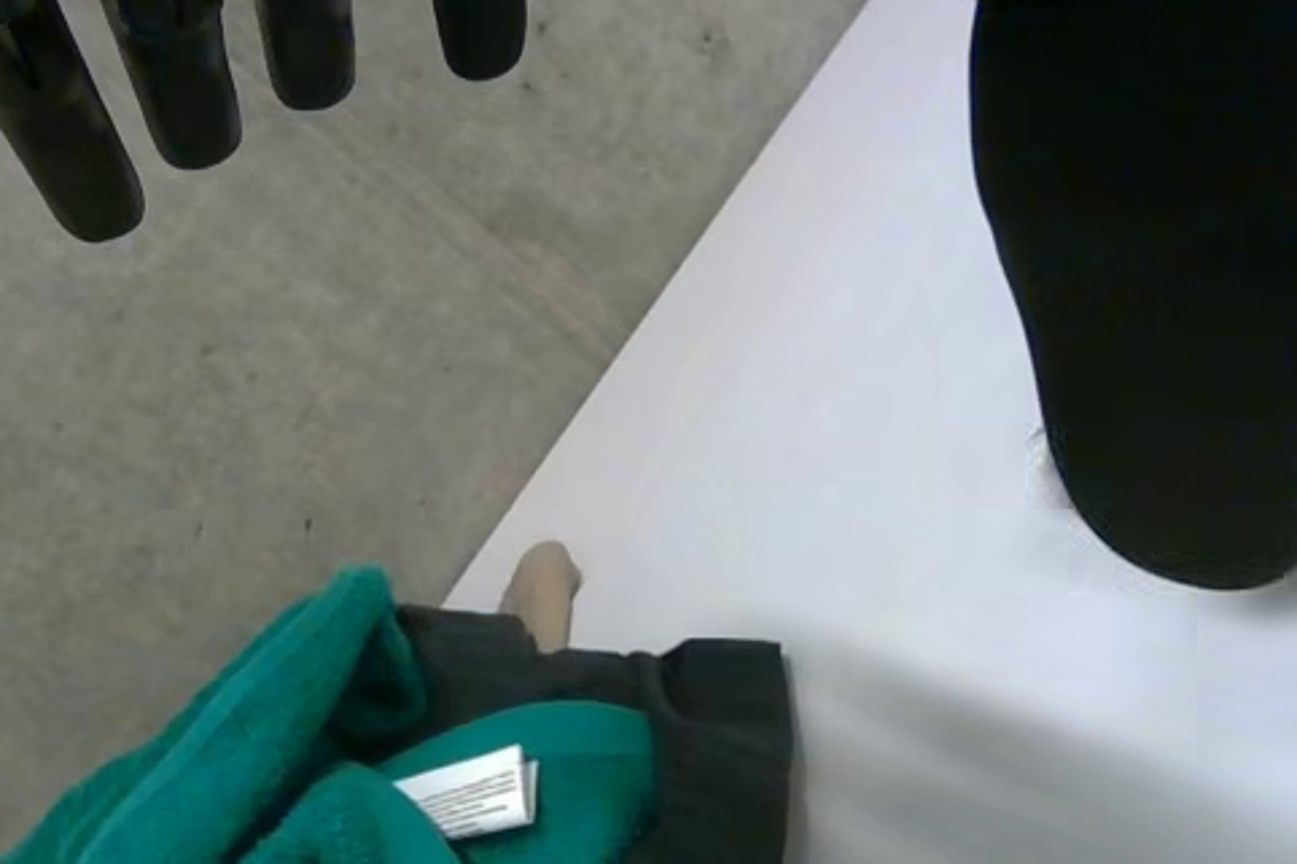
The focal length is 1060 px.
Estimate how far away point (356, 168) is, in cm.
64.8
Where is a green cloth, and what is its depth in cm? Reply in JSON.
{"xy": [230, 857], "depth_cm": 29.9}
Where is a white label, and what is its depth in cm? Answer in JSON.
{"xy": [488, 795], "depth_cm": 31.5}
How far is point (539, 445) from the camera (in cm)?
70.0
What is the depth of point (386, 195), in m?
0.655
